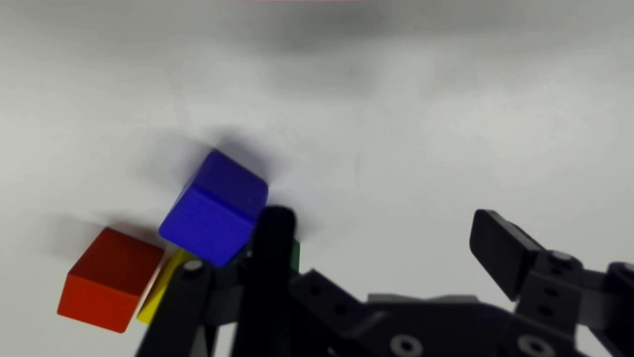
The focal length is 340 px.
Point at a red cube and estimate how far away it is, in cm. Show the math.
Location: (109, 280)
Edges: (74, 265), (141, 295)
Span in the image = √((141 - 74)² + (295 - 265)²) = 73 px
True span ≈ 5.1 cm
Depth = focal length · true span / span in the image = 340 · 5.1 / 73 = 23.8 cm
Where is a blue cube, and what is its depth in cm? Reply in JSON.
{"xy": [212, 213], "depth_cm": 20.6}
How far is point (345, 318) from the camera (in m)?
0.082
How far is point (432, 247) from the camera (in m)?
0.291
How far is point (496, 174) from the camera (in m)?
0.255
